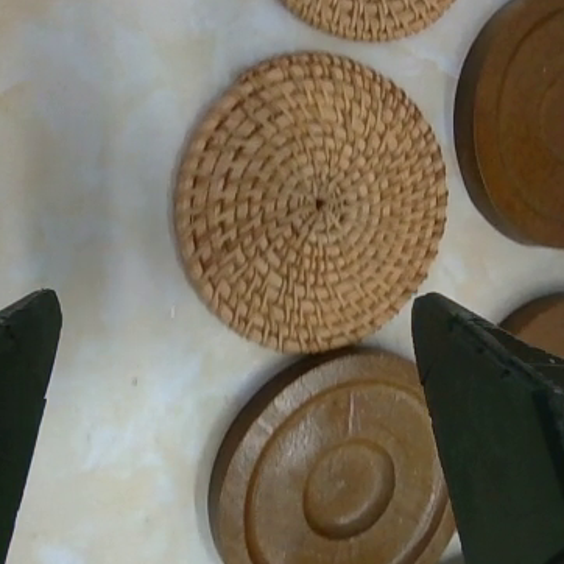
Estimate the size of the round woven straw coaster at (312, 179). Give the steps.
Physical size ≈ 10.6 cm
Edge pixels: (226, 321), (395, 85)
Size in the image = √((395 − 226)² + (321 − 85)²) = 290 px
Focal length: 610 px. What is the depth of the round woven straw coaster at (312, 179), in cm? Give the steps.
Depth = focal length × physical size / size in the image = 610 × 10.6 / 290 = 22.3 cm
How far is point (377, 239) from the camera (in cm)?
22.7
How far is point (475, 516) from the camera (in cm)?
11.0
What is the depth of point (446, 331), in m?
0.125
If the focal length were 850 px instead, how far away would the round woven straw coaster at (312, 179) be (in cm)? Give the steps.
Depth = focal length × physical size / size in the image = 850 × 10.6 / 290 = 31.1 cm
